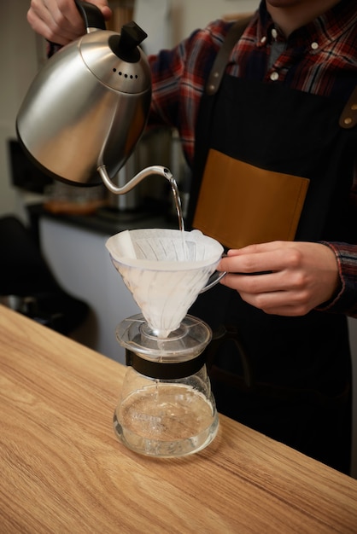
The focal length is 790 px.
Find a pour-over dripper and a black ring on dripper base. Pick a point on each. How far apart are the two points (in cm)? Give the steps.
Pour-over dripper: at (164, 271), depth: about 74.9 cm
Black ring on dripper base: at (165, 367), depth: about 80.7 cm
Difference across the image: about 9.8 cm
Depth difference = 80.7 - 74.9 = 5.8 cm
Distance = sqrt(difference across the image^2 + depth difference^2) = sqrt(9.8^2 + 5.8^2) = 11.4 cm
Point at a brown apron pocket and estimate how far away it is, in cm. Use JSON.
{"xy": [248, 202], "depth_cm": 106.1}
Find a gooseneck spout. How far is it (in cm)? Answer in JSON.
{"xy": [141, 177], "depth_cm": 83.4}
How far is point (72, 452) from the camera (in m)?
0.819
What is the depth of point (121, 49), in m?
0.865
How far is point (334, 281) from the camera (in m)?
0.874
